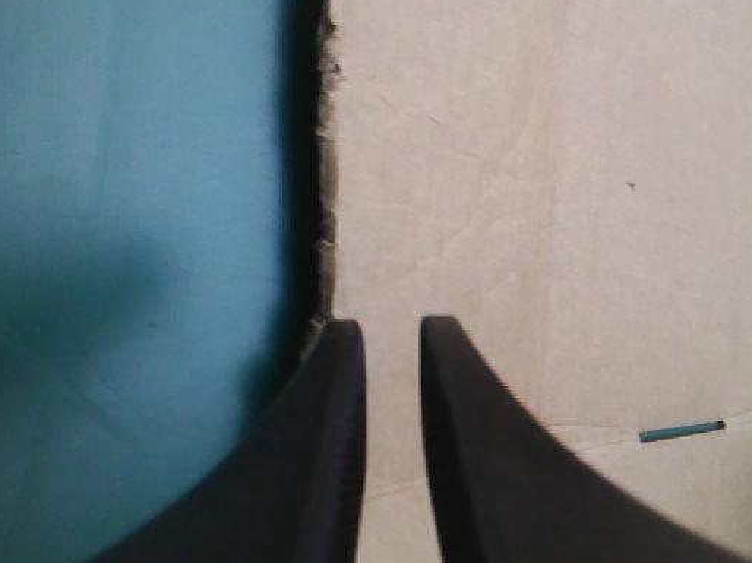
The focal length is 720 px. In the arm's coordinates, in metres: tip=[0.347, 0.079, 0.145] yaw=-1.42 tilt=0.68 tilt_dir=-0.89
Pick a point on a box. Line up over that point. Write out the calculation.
Box: at (583, 161)
Spot straight below the gripper: (225, 305)
Gap right in the picture ≈ 0.133 m
Gap up in the picture ≈ 0.031 m
Picture right, in the arm's axes = (cos(yaw), sin(yaw)) = (cos(-1.42), sin(-1.42)) = (0.150, -0.989)
Picture up, in the arm's axes = (-sin(yaw), cos(yaw)) = (0.989, 0.150)
Move = gap right · picture right + gap up · picture up = 0.133 · (0.150, -0.989) + 0.031 · (0.989, 0.150) = (0.051, -0.127) m
New position = tip + move = (0.347, 0.079) + (0.051, -0.127) = (0.398, -0.048) m
Distance to move = √(0.051² + (-0.127)²) = 0.137 m
Already lined up (within 0.02 m)? 0.137 ≥ 0.02, so no
